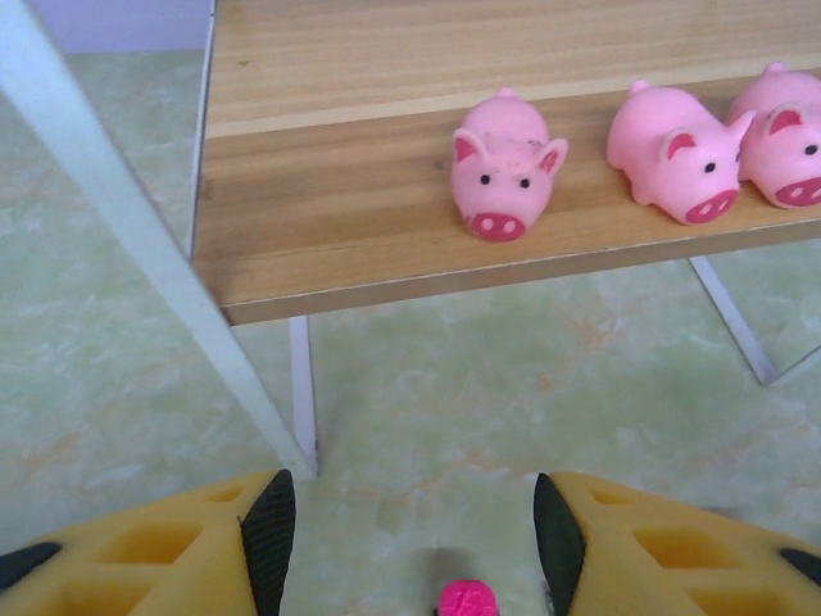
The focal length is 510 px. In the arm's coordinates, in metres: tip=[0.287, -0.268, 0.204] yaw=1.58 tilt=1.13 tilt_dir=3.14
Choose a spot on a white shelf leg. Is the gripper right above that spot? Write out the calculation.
White shelf leg: at (39, 82)
Going straight down, the gripper lands at: (406, 587)
Error right in the image ≈ -0.063 m
Error up in the image ≈ 0.045 m
Image right, in the arm's axes = (cos(yaw), sin(yaw)) = (cos(1.58), sin(1.58)) = (-0.009, 1.000)
Image up, in the arm's axes = (-sin(yaw), cos(yaw)) = (-1.000, -0.009)
Move = error right × image right + error up × image up = -0.063 × (-0.009, 1.000) + 0.045 × (-1.000, -0.009) = (-0.044, -0.063) m
Target = tip + move = (0.287, -0.268) + (-0.044, -0.063) = (0.243, -0.331) m
Distance to move = √((-0.044)² + (-0.063)²) = 0.077 m
Lined up (within 0.02 m)? 0.077 ≥ 0.02, so no
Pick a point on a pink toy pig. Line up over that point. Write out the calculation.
Pink toy pig: at (508, 161)
Going straight down, the gripper lands at: (406, 587)
Error right in the image ≈ 0.025 m
Error up in the image ≈ 0.086 m
Image right, in the arm's axes = (cos(yaw), sin(yaw)) = (cos(1.58), sin(1.58)) = (-0.009, 1.000)
Image up, in the arm's axes = (-sin(yaw), cos(yaw)) = (-1.000, -0.009)
Move = error right × image right + error up × image up = 0.025 × (-0.009, 1.000) + 0.086 × (-1.000, -0.009) = (-0.086, 0.024) m
Target = tip + move = (0.287, -0.268) + (-0.086, 0.024) = (0.201, -0.244) m
Distance to move = √((-0.086)² + 0.024²) = 0.089 m
Lined up already (within 0.02 m)? 0.089 ≥ 0.02, so no
